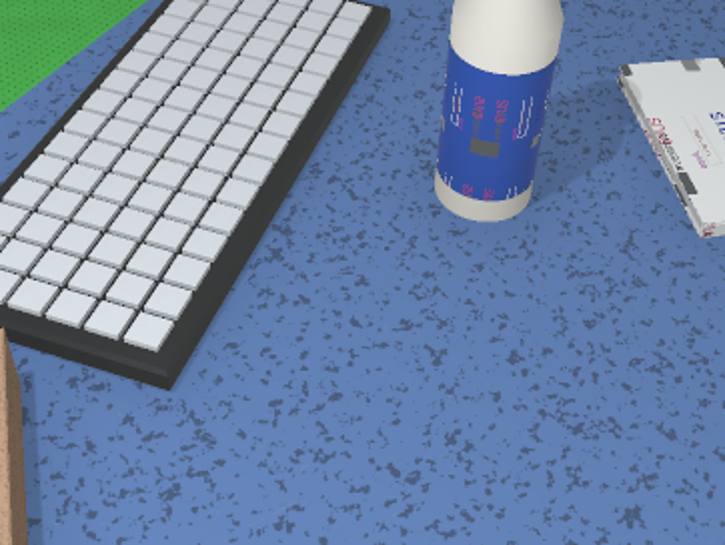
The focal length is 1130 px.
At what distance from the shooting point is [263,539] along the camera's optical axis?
460 mm

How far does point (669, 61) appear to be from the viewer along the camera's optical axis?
686mm

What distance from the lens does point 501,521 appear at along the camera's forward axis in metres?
0.468

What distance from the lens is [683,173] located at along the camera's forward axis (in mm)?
602

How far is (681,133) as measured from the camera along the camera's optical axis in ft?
2.048

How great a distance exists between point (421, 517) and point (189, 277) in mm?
157

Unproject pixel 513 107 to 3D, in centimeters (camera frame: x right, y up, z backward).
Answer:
(7.2, 7.8, -52.9)

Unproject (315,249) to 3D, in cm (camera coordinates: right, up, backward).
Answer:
(-2.3, 1.2, -56.8)

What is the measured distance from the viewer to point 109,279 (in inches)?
20.79

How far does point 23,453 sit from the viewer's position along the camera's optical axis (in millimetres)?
481

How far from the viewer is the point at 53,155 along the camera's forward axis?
0.586 meters

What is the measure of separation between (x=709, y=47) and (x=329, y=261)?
0.305m

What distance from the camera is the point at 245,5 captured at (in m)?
0.679

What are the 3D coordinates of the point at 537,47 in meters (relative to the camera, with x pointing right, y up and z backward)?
(0.080, 0.103, -0.506)
